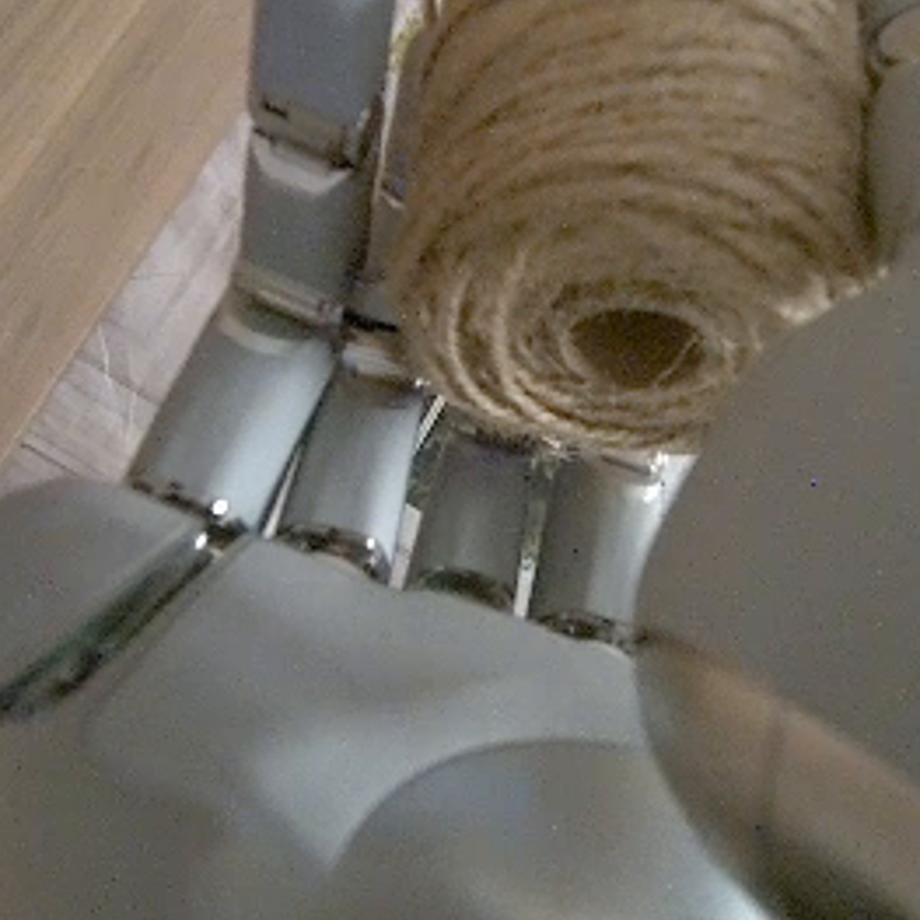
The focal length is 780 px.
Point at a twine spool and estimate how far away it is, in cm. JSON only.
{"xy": [638, 204], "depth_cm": 7.9}
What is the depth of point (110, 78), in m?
0.276
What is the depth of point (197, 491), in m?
0.090
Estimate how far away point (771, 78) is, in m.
0.083
